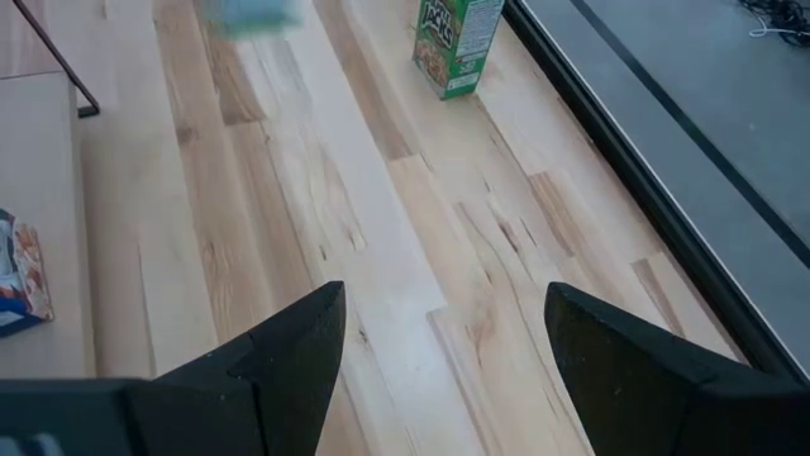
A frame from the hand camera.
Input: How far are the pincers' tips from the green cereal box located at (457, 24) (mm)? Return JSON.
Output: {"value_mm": 334}
